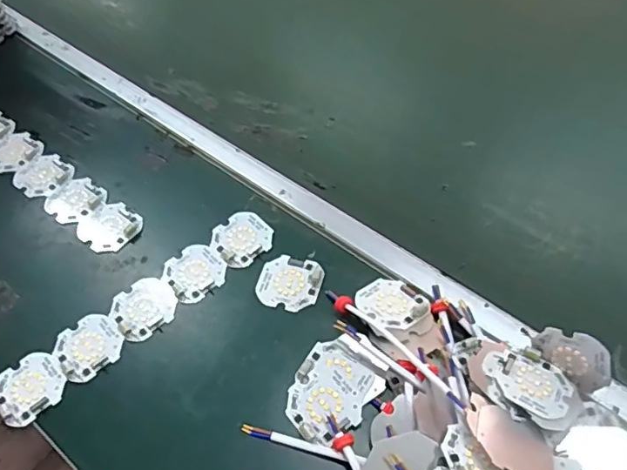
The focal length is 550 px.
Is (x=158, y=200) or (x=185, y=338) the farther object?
(x=158, y=200)

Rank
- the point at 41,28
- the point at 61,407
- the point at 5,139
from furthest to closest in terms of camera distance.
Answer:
the point at 41,28, the point at 5,139, the point at 61,407

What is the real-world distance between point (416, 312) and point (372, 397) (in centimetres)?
7.2

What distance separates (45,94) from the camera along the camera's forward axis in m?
0.551

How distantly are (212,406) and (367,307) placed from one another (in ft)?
0.425

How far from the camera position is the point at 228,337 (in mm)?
392

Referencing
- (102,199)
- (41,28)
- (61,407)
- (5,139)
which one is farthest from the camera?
(41,28)

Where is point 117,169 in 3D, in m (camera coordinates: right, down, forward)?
(-0.180, -0.059, 0.499)

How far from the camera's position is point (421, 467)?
0.309 metres

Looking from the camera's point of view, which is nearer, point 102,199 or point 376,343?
point 376,343

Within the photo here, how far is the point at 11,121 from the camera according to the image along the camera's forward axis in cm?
53.6

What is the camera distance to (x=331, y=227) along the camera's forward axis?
45.2 cm

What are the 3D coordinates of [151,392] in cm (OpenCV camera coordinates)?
(-11.4, 11.1, 36.8)

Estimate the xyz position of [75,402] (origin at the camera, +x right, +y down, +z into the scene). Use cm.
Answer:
(-16.7, 11.7, 36.5)

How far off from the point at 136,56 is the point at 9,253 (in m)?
0.270

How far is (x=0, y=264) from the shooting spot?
43.4 cm

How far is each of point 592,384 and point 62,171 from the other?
0.456 m

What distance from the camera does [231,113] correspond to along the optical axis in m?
0.546

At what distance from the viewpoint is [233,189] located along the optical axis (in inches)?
18.76

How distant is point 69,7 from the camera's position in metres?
0.653

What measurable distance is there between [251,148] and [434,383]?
28.1cm

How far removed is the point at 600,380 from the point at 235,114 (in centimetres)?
38.8
